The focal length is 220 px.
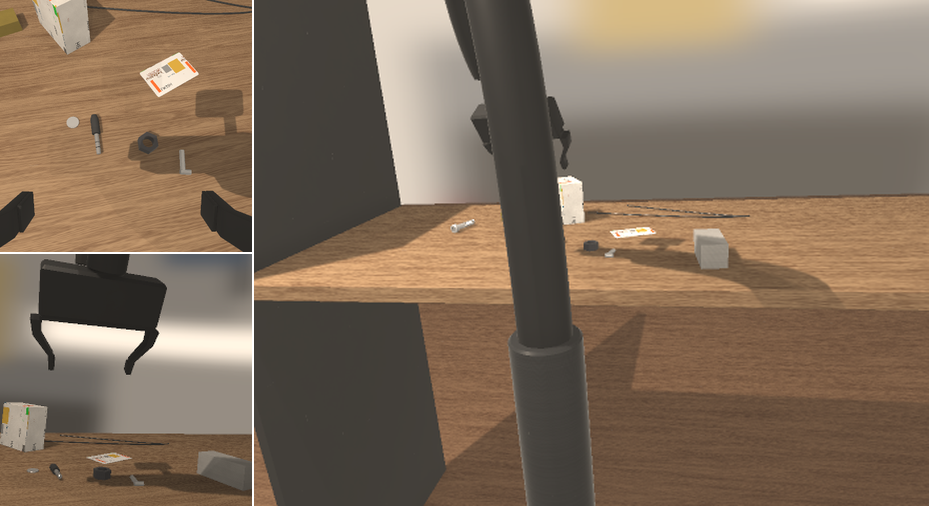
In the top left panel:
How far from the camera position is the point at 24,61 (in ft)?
1.16

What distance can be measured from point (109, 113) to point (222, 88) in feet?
0.63

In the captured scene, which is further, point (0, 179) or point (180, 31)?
point (180, 31)

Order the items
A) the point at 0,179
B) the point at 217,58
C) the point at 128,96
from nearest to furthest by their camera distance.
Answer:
the point at 0,179 → the point at 128,96 → the point at 217,58

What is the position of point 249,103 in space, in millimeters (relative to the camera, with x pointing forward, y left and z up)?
(356, -197, 35)

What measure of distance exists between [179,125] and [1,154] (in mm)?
258

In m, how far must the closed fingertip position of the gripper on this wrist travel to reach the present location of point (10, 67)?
0.32

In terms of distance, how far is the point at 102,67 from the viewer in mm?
360

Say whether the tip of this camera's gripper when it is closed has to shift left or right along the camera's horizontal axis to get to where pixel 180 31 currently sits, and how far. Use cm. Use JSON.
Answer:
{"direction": "right", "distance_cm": 10.5}

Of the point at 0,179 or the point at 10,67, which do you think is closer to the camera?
the point at 0,179

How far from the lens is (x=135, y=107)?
33.7cm

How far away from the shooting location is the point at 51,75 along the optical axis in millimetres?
346

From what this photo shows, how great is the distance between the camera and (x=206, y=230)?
0.28 meters

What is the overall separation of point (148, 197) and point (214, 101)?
0.18m

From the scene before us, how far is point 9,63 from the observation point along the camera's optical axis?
0.35 m

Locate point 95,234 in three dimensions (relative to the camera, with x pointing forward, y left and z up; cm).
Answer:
(26.6, 3.8, -13.3)

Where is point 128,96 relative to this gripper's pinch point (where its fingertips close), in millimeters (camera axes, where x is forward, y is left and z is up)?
(221, -9, 89)

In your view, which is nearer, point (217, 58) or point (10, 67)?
point (10, 67)

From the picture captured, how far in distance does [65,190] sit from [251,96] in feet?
1.06

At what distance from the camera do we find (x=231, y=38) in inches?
16.00

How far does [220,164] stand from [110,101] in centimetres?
18.6

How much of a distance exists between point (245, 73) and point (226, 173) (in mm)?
181

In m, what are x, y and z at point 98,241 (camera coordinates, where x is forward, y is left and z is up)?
(0.263, 0.033, -0.140)

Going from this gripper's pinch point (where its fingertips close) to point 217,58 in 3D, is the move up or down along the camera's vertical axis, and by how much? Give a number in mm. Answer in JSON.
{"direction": "up", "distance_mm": 161}

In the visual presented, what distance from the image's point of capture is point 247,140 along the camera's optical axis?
13.04 inches

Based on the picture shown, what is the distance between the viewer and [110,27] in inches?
15.52

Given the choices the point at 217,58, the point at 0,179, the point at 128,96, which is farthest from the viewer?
the point at 217,58
